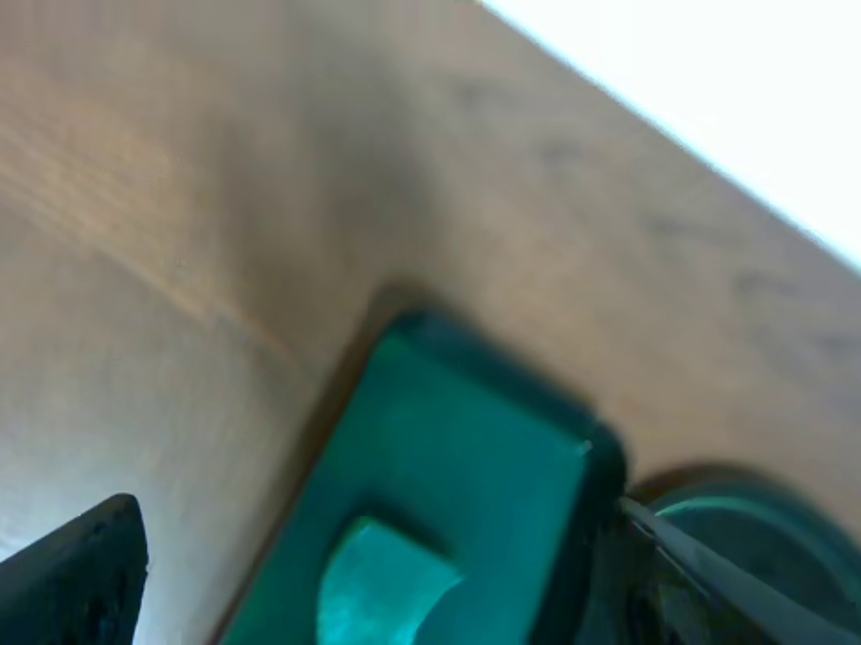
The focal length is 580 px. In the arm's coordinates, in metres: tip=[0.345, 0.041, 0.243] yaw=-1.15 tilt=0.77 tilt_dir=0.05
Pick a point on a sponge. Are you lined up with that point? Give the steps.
Sponge: pixel (386, 574)
Going straight down, the gripper lands at: (218, 489)
Offset right in the picture ≈ 0.090 m
Offset up in the picture ≈ -0.044 m
Picture right, in the arm's axes = (cos(yaw), sin(yaw)) = (cos(-1.15), sin(-1.15)) = (0.408, -0.913)
Picture up, in the arm's axes = (-sin(yaw), cos(yaw)) = (0.913, 0.408)
Move = offset right × picture right + offset up × picture up = 0.090 × (0.408, -0.913) + (-0.044) × (0.913, 0.408) = (-0.003, -0.100) m
Goal = tip + move = (0.345, 0.041) + (-0.003, -0.100) = (0.342, -0.059) m
Length of the move = √((-0.003)² + (-0.100)²) = 0.100 m
Lined up (within 0.02 m)? 0.100 ≥ 0.02, so no
